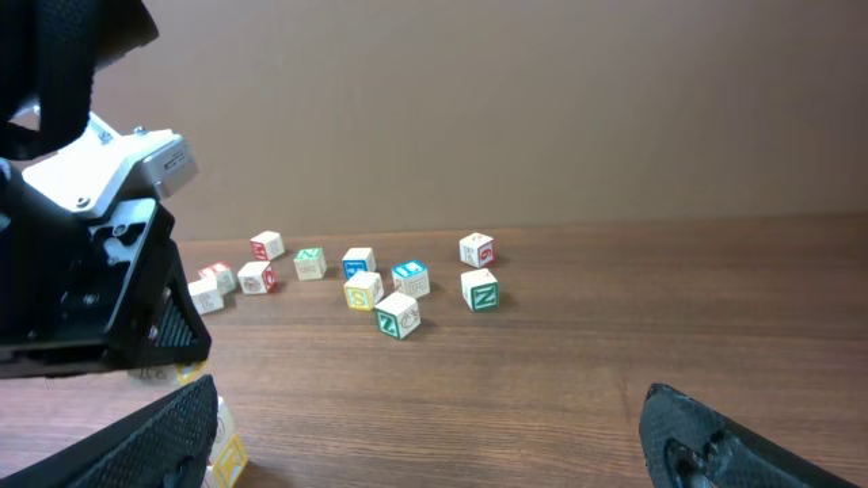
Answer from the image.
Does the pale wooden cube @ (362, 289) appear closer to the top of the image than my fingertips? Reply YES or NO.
YES
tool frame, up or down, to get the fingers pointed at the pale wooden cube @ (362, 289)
down
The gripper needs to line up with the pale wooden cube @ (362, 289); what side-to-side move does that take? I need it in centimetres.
7.3 to the left
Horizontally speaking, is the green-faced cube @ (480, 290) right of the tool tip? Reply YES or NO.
YES
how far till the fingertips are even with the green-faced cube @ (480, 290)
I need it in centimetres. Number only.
31.2
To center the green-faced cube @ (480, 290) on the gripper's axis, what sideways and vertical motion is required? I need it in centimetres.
4.9 to the right, then 15.7 down
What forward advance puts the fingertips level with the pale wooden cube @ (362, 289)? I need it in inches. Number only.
13.0
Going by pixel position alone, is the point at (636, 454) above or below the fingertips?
below
